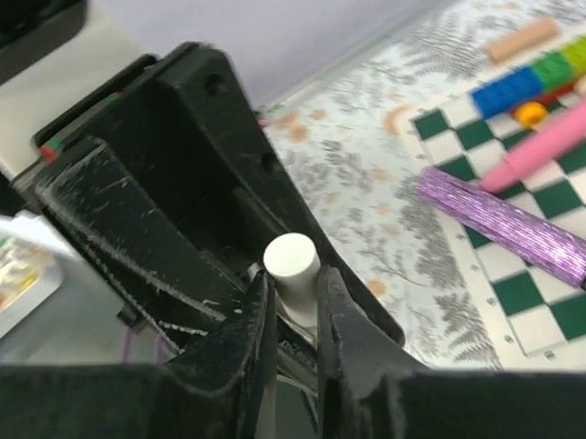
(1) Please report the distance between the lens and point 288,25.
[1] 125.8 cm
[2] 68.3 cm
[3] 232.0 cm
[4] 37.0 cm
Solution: [2] 68.3 cm
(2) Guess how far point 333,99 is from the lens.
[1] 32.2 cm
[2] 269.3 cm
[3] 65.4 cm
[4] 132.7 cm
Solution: [3] 65.4 cm
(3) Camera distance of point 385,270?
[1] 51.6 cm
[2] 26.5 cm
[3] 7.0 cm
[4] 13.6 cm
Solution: [1] 51.6 cm
